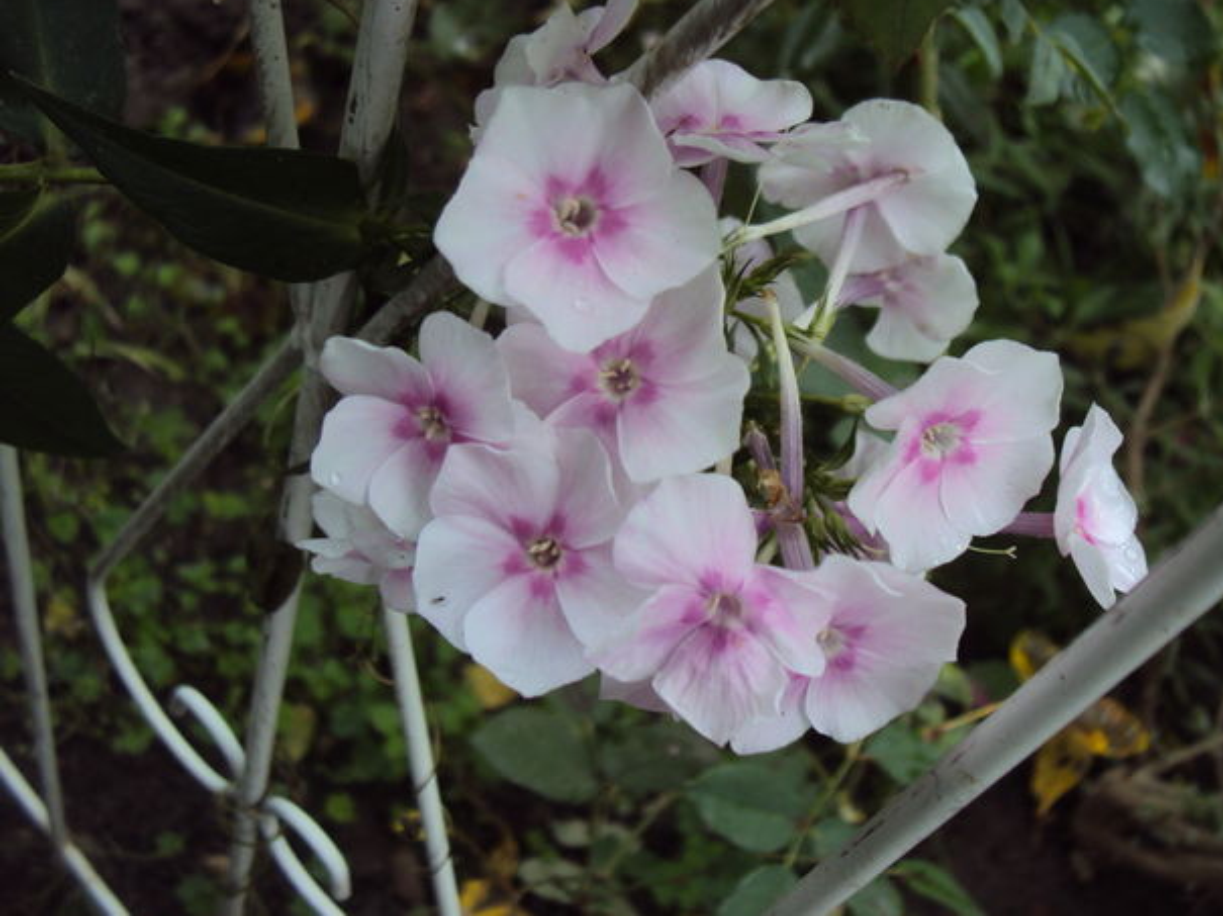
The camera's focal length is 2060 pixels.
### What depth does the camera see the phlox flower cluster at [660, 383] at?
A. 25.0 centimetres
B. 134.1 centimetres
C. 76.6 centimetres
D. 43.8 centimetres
A

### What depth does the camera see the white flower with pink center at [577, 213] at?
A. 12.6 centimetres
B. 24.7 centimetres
B

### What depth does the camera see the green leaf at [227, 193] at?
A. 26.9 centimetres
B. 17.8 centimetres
A

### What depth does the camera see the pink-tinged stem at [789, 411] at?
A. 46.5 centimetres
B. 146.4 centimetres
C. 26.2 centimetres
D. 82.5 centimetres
C

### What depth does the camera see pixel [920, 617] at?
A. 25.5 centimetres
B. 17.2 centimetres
A

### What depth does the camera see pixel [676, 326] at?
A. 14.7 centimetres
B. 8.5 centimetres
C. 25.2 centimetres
C

